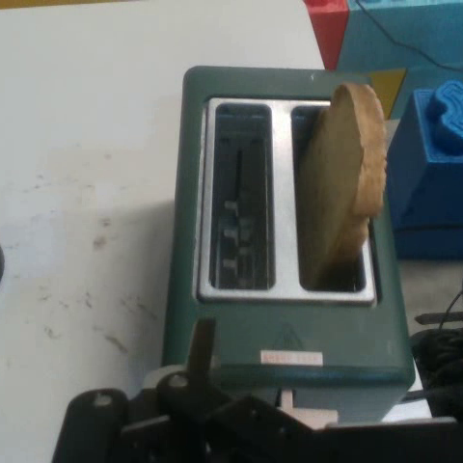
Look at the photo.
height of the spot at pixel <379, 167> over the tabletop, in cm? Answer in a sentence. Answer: It's 20.2 cm up.
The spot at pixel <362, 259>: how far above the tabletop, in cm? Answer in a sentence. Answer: It's 15.7 cm up.
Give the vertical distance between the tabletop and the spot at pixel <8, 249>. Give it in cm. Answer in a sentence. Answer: Its height is 0.0 cm.
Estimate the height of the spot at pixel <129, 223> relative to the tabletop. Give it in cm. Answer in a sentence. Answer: It's 0.0 cm up.
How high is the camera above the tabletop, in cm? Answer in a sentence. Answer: It's 43.1 cm up.
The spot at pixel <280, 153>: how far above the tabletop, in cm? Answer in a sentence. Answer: Its height is 15.8 cm.
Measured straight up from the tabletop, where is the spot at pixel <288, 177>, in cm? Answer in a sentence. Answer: Its height is 15.7 cm.
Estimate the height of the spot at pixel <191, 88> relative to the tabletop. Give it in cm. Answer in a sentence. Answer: Its height is 15.4 cm.
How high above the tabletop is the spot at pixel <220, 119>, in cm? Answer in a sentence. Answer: Its height is 14.4 cm.
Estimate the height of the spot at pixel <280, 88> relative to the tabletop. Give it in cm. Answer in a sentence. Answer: Its height is 15.7 cm.
